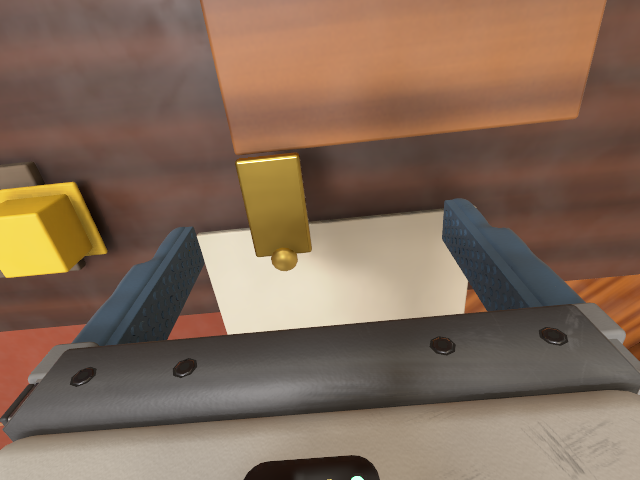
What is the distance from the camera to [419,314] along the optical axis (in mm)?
327

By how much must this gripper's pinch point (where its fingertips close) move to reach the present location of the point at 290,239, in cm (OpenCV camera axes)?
(-1.7, 0.3, 4.5)

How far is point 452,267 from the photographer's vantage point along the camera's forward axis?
0.992ft

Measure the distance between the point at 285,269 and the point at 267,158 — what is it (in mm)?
66

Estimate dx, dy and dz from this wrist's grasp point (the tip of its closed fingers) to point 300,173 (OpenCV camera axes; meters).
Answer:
(-0.010, -0.032, 0.026)

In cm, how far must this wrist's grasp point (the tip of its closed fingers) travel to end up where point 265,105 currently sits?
7.1

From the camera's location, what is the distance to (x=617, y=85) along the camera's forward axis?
0.239m

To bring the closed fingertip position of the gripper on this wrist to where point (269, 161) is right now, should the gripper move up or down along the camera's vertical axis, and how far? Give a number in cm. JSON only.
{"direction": "up", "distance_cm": 3.7}

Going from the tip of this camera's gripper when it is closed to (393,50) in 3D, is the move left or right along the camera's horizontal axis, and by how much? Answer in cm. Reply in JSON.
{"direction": "right", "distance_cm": 3.5}

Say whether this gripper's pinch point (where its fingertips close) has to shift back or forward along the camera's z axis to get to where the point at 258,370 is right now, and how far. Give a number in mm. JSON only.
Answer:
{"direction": "back", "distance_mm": 95}

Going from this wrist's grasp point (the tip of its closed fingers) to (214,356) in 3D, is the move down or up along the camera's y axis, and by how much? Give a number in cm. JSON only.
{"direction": "down", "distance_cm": 2.7}

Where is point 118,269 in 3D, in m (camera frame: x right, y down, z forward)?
(-0.171, 0.025, 0.307)

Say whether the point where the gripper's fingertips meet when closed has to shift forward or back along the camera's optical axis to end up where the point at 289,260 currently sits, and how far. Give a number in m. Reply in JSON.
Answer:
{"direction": "forward", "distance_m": 0.047}

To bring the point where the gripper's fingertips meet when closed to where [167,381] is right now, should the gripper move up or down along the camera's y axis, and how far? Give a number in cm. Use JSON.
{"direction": "down", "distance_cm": 3.0}

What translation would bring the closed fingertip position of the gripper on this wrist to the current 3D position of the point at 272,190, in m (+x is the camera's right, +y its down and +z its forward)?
(-0.025, -0.023, 0.030)

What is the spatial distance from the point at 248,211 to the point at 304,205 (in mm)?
31

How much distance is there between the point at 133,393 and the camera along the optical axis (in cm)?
6.7

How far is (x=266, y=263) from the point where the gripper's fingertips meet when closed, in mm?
143

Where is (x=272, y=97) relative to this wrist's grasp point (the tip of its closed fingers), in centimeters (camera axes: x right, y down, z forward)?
(-2.3, -6.7, 1.4)

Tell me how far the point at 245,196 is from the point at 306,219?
3.6 cm
